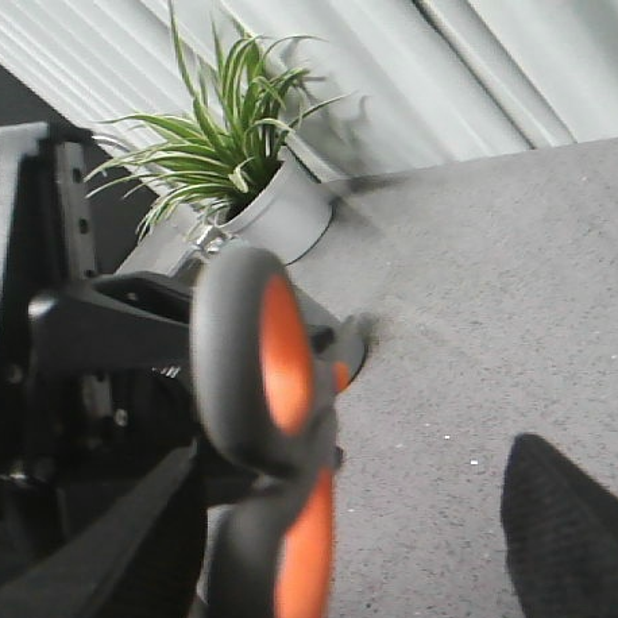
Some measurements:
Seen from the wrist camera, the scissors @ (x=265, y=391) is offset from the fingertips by 16 mm to the left.
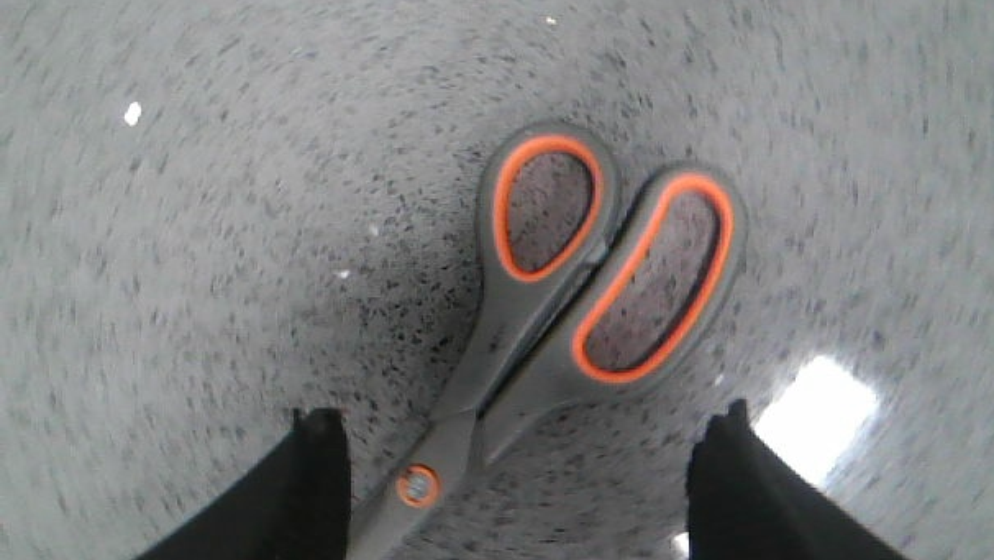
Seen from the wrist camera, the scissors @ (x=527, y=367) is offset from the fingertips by 2 mm to the right.
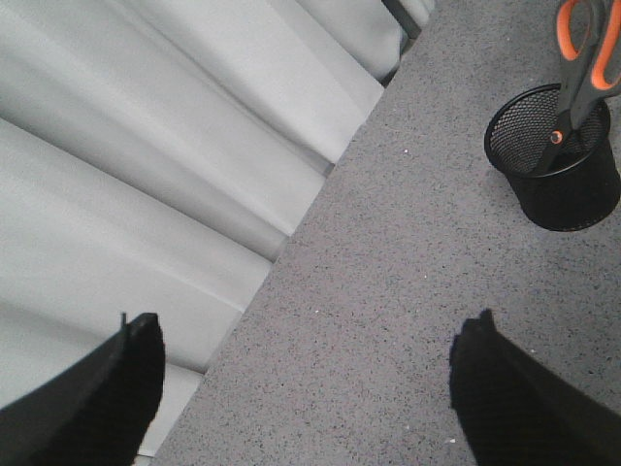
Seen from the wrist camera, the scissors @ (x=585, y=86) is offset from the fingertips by 198 mm to the right.
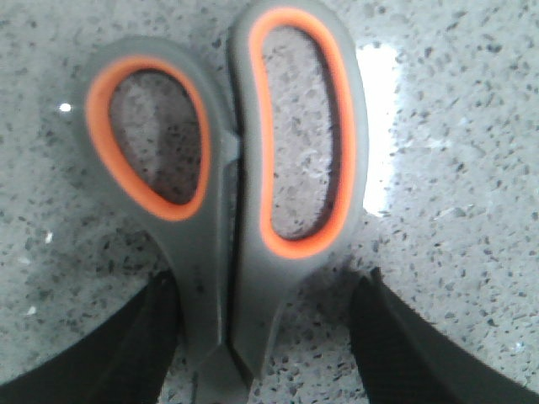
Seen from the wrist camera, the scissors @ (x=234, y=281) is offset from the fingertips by 10 mm to the left.
